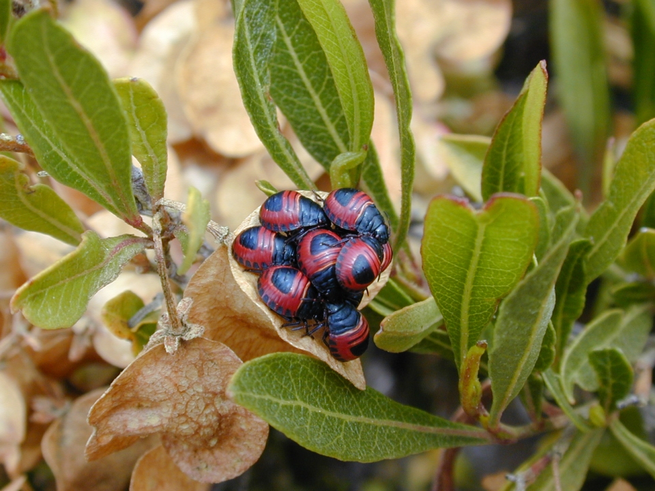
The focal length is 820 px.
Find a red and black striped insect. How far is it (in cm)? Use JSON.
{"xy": [290, 212], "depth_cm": 13.2}
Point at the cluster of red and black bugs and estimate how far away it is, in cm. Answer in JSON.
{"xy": [318, 263], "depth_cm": 12.9}
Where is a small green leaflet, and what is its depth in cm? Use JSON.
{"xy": [340, 412], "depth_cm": 13.4}
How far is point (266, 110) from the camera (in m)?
0.14
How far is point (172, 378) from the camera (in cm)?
13.2
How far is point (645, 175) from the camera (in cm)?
13.8
